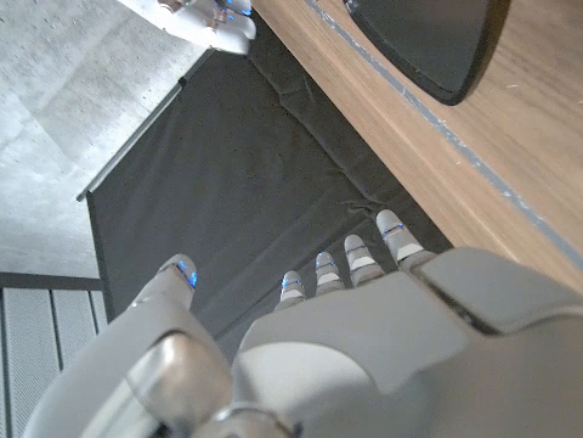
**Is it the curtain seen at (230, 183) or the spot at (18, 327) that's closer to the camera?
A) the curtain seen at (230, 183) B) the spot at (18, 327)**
A

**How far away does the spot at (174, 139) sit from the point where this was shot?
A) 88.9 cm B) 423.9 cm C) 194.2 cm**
A

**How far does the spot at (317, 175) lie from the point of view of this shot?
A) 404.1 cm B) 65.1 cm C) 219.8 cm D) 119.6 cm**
B

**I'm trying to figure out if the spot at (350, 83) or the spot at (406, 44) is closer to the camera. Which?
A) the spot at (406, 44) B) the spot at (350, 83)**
A

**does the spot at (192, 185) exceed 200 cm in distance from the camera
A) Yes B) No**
B

